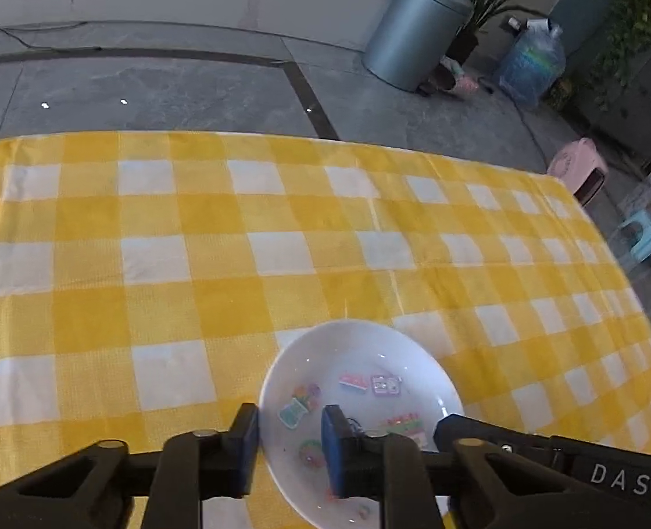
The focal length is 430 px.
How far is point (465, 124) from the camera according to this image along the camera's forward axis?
1458 millimetres

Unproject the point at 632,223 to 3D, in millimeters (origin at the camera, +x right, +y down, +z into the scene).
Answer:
(1390, -227, 1601)

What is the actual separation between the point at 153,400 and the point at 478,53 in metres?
2.268

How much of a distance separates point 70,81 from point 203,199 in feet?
2.995

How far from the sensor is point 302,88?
115.0cm

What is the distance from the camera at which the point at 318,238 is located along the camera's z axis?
0.782ft

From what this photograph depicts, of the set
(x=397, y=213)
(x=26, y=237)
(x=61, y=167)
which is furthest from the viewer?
(x=397, y=213)

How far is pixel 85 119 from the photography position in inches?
30.75

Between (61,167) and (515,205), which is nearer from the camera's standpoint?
(61,167)

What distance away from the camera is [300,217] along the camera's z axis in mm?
242

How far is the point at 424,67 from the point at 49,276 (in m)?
1.454

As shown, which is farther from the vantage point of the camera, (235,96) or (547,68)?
(547,68)

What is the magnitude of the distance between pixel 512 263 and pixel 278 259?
0.186m

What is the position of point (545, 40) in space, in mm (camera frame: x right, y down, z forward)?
(1082, -1121, 1725)

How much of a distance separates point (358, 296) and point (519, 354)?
11.6 cm

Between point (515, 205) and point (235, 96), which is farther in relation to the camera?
point (235, 96)

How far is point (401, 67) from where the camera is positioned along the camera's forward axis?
135.2cm

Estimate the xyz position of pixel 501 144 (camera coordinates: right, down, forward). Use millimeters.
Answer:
(663, -464, 1505)

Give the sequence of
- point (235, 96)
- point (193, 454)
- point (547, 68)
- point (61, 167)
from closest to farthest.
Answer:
point (193, 454) < point (61, 167) < point (235, 96) < point (547, 68)

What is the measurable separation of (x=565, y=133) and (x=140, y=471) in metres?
2.555

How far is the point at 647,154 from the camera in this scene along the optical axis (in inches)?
103.98

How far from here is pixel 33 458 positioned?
0.392ft

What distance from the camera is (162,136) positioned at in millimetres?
242
